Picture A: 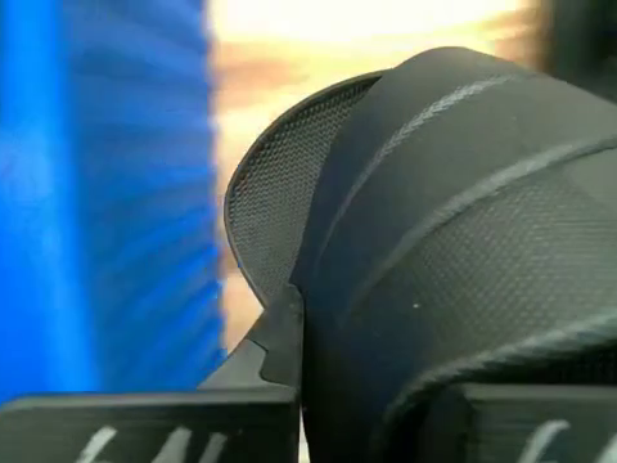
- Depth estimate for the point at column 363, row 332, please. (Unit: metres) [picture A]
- About 0.071 meters.
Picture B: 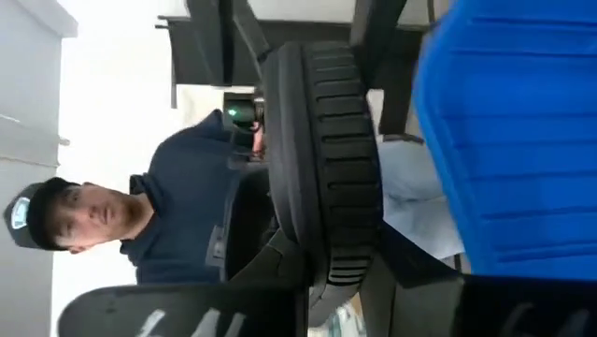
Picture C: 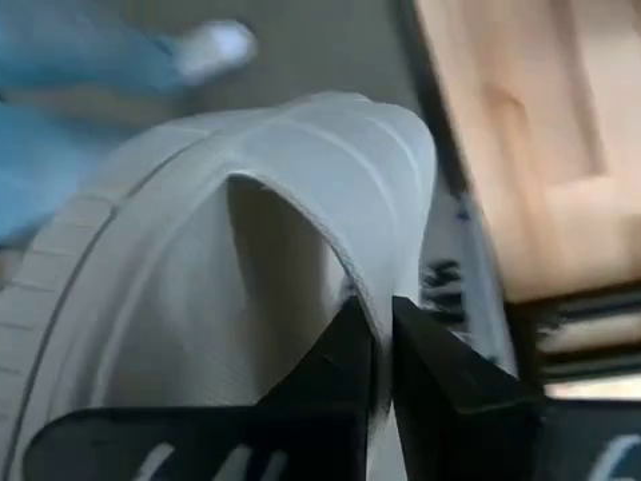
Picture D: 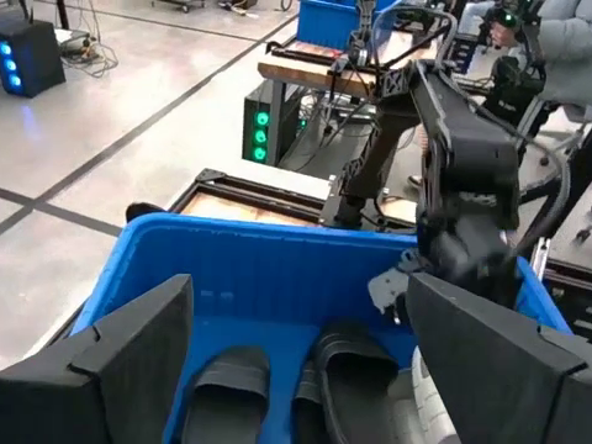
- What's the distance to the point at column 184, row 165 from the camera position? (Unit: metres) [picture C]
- Depth: 0.095 meters.
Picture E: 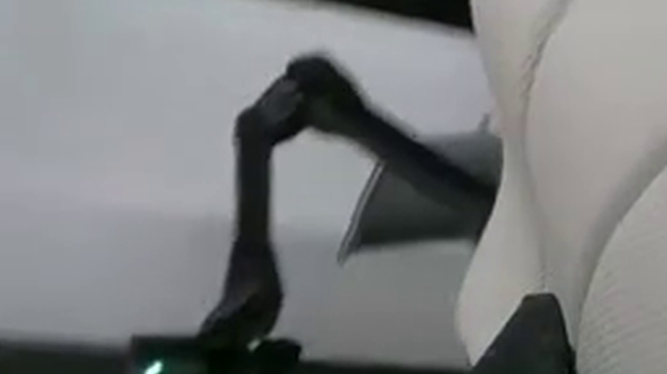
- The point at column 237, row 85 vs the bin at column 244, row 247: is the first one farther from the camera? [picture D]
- Yes
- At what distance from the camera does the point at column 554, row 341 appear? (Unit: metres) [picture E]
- Looks like 0.088 meters.
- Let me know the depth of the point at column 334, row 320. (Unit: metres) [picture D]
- Somewhere near 0.594 meters.
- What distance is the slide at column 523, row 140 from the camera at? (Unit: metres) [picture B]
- The slide at column 523, row 140 sits about 0.283 meters away.
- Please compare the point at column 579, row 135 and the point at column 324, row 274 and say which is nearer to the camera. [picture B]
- The point at column 324, row 274 is in front.
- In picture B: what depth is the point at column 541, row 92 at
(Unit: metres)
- The depth is 0.291 meters.
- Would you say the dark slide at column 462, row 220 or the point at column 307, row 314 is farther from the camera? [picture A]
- I think the point at column 307, row 314.
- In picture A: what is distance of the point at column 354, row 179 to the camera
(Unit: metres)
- About 0.093 meters.
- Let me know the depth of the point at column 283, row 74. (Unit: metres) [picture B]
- That's 0.083 meters.
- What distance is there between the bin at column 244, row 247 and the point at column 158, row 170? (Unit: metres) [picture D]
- Around 2.162 meters, point to point.
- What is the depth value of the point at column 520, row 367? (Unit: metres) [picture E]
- The camera is 0.081 meters from the point at column 520, row 367.
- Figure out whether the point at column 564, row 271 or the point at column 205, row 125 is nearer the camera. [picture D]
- It looks like the point at column 564, row 271 is nearer.
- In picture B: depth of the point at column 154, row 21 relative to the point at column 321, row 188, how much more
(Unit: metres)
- Something like 2.442 meters.
